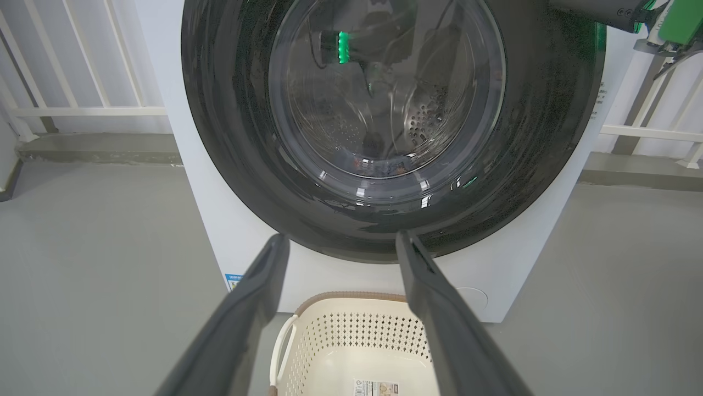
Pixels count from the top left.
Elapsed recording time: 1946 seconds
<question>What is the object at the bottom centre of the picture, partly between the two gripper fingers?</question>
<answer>A cream perforated basket</answer>
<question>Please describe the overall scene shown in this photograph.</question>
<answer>A white front-loading washing machine with a large, dark round door stands on a grey floor. A cream-coloured perforated basket sits in front of it, and two dark gripper fingers extend into view from below. White railings are visible on both sides in the background.</answer>
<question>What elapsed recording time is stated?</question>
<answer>The stated elapsed recording time is 1946 seconds.</answer>
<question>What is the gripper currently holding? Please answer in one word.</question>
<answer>Nothing</answer>
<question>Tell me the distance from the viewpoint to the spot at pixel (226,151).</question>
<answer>342 mm</answer>
